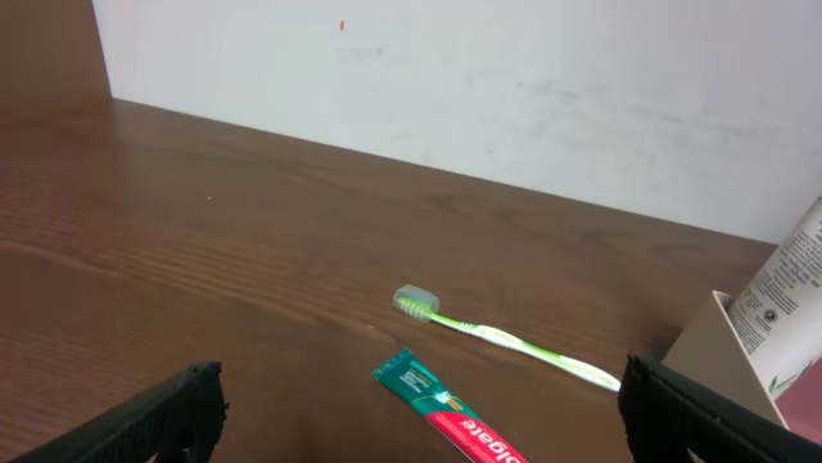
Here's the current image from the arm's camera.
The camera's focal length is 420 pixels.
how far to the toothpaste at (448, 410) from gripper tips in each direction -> 2.3 cm to the right / 14.6 cm down / 11.7 cm forward
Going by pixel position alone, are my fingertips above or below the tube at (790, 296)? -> below
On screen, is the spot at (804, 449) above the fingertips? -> no
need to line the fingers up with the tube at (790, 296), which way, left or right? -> right
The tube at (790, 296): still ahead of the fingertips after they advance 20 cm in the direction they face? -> no
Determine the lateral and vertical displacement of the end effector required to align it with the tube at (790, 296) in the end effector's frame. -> 21.6 cm to the right / 6.5 cm down
